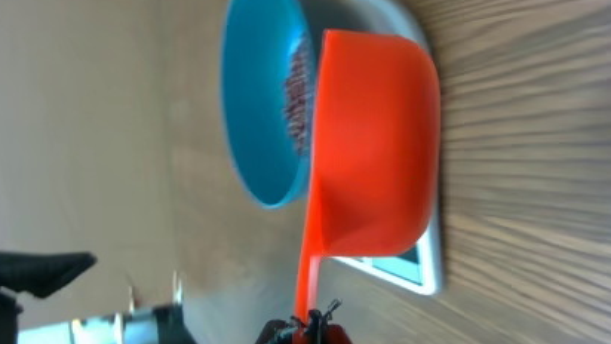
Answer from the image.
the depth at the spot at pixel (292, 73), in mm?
Roughly 414mm.
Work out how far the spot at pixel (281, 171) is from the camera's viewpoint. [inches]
Roughly 15.6in.
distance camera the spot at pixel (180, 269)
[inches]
Roughly 44.3in.
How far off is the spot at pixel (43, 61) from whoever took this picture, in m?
Roughly 0.957m.
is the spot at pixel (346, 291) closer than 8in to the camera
No.
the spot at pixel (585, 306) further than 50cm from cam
No.
